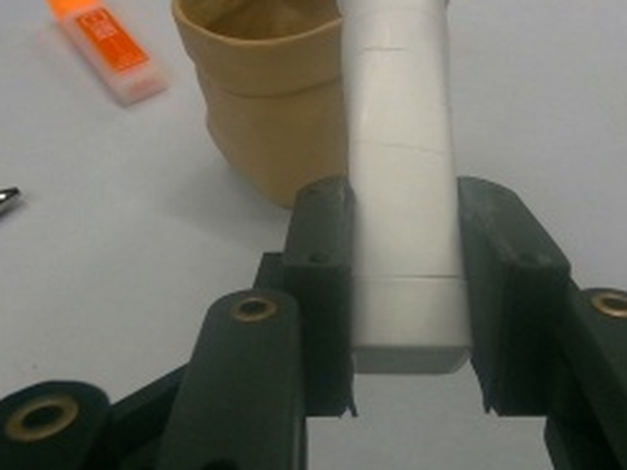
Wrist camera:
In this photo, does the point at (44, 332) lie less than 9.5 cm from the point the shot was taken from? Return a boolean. False
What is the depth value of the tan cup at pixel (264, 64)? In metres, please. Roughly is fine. The tan cup at pixel (264, 64) sits about 0.17 m away.
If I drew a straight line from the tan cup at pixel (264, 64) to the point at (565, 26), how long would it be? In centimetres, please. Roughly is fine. They're about 21 cm apart.
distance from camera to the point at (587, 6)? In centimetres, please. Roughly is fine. I'd estimate 30 cm.
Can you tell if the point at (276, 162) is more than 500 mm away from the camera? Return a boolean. False
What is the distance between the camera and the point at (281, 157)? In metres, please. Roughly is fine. 0.20 m or so.
